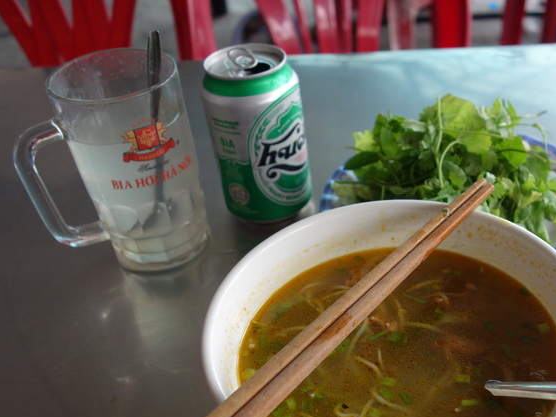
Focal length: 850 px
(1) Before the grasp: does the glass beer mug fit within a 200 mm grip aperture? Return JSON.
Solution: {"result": true}
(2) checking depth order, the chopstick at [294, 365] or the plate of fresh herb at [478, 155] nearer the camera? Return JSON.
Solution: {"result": "chopstick"}
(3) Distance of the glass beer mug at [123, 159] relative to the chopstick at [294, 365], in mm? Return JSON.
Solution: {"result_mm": 190}
